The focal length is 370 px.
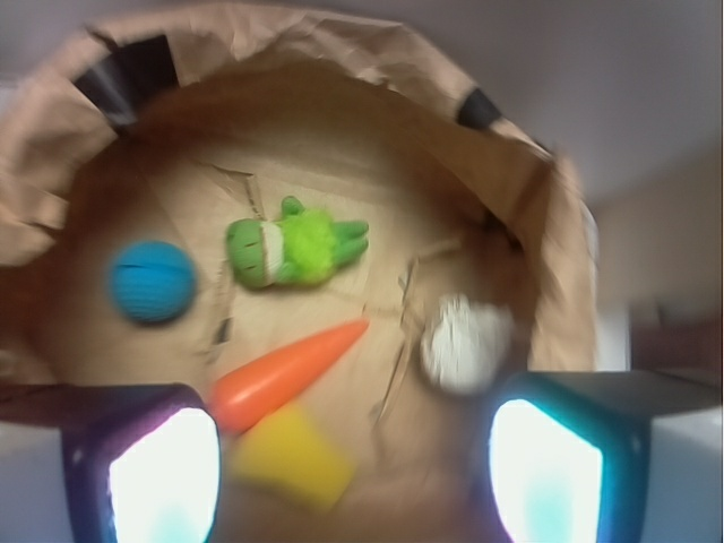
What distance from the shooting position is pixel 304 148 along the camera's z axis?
0.797 feet

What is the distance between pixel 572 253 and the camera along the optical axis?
0.470 feet

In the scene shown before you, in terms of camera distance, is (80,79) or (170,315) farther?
(170,315)

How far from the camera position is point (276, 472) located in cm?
17.6

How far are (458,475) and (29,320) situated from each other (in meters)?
0.259

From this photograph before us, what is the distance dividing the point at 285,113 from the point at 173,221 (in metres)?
0.096

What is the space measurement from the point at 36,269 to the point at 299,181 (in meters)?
0.160

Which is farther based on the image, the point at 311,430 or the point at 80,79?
the point at 311,430

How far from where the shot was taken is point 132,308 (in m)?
0.177

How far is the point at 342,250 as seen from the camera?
0.213 meters

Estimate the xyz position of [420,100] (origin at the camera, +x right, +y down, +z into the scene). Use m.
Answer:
(0.038, -0.087, 0.181)

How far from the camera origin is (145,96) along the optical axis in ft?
0.483

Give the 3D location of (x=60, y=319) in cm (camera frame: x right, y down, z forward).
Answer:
(-15.7, 2.4, 19.7)

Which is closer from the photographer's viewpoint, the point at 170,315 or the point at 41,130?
the point at 41,130

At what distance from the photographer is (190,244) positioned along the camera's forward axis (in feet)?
0.730

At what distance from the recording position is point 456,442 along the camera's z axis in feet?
0.727

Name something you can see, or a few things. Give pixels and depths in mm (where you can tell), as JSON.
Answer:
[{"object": "carrot", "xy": [290, 371], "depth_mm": 202}, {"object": "ball", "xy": [154, 281], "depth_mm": 179}, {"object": "plush toy", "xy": [295, 248], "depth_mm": 202}, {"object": "bag", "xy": [339, 67]}, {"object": "paper wad", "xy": [464, 338], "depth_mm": 187}]
